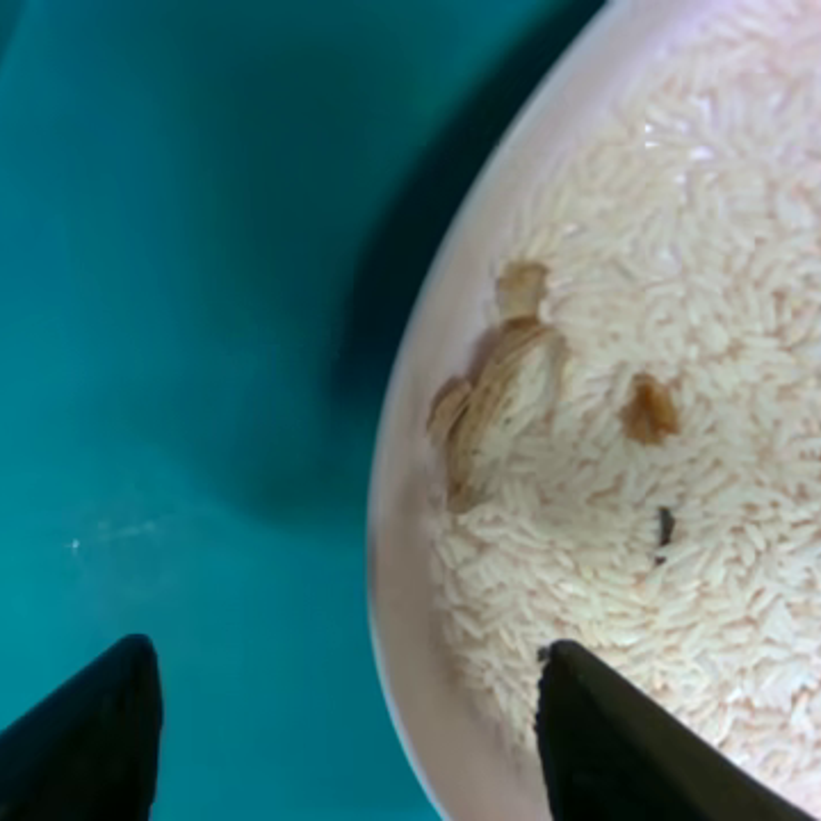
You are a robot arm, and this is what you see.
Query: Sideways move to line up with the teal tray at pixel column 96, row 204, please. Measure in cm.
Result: Left 3.7 cm
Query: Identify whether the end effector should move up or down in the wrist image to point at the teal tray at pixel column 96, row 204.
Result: Up
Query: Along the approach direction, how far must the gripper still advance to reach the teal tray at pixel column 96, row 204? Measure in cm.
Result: 3.9 cm
